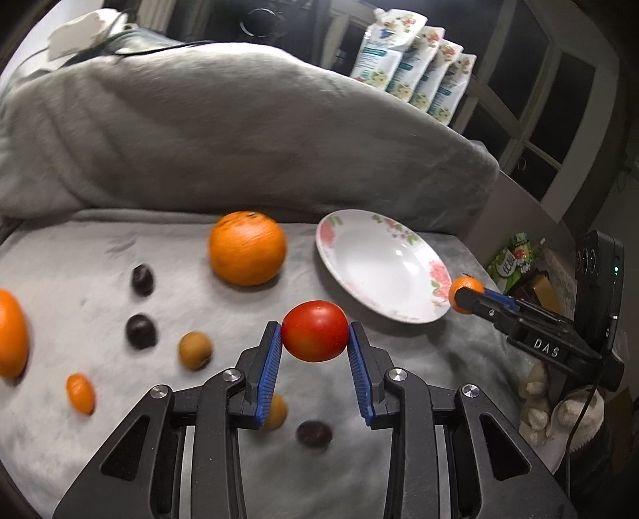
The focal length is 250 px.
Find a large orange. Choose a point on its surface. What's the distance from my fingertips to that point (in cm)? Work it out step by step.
Where the fingertips would meet: pixel (314, 329), depth ≈ 13.1 cm
Large orange: pixel (248, 248), depth ≈ 19.1 cm
Forward = object depth - fingertip depth = 19.1 - 13.1 = 6.0 cm
Right of the fingertips ≈ -5.3 cm
Down from the fingertips ≈ -4.9 cm
Distance = √(forward² + right² + down²) = √(6.0² + (-5.3)² + (-4.9)²) = 9.4 cm
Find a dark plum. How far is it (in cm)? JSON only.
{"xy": [314, 434], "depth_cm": 13.1}
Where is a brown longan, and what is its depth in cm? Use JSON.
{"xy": [277, 411], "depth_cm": 13.4}
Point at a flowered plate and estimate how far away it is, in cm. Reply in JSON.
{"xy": [331, 223], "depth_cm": 28.9}
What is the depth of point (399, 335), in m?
0.232
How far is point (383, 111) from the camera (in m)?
0.237
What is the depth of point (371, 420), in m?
0.064
